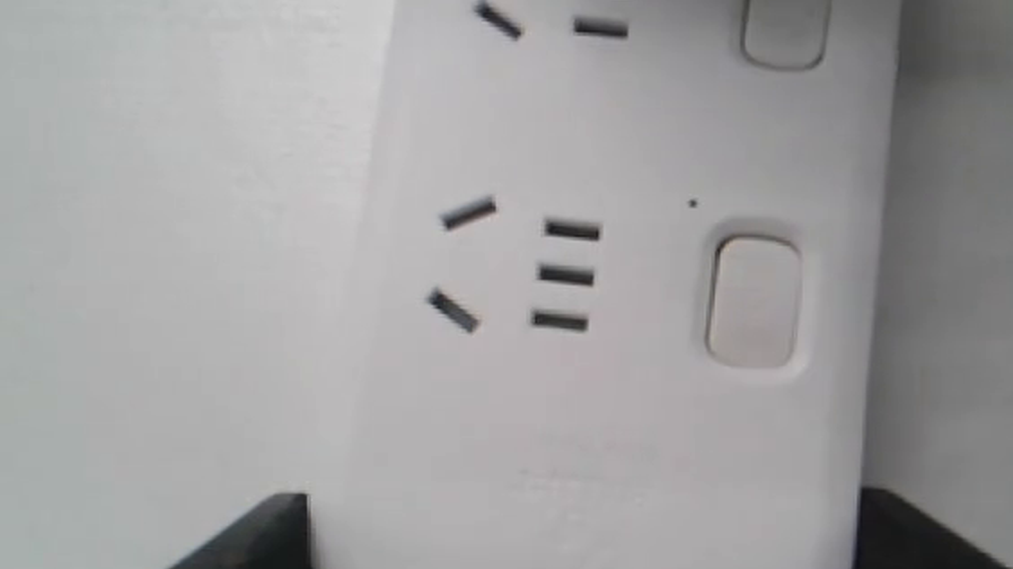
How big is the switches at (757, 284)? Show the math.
Real span ~ 1.6 cm
Endpoints: (747, 366), (763, 238)
Apparent span = sqrt((763 - 747)**2 + (366 - 238)**2) = 129 px
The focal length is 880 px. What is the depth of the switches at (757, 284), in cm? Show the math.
Distance from the camera = focal length * real span / apparent span = 880 * 1.6 / 129 = 10.9 cm
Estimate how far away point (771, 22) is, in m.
0.116
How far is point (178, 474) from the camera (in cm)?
14.3
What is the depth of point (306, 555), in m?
0.096
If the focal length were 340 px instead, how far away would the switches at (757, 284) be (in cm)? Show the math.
Distance from the camera = focal length * real span / apparent span = 340 * 1.6 / 129 = 4.2 cm
